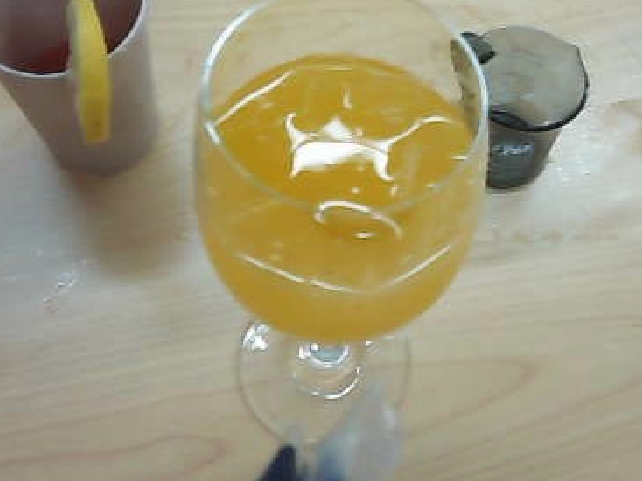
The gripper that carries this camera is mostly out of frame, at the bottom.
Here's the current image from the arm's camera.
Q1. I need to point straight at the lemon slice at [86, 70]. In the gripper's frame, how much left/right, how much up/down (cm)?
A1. left by 9.3 cm, down by 2.5 cm

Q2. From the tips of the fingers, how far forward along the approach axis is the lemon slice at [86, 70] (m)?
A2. 0.187 m

